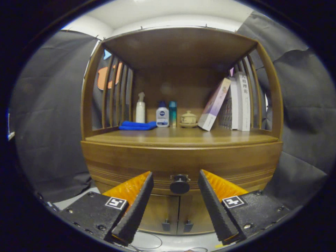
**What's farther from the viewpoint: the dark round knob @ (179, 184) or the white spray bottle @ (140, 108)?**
white spray bottle

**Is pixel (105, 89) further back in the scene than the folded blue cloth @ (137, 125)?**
Nope.

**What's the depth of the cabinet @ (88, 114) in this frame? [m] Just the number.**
0.265

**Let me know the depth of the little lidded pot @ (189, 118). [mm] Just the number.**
478

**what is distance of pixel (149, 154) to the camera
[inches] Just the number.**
8.8

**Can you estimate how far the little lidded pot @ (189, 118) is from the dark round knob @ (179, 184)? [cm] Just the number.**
35.0

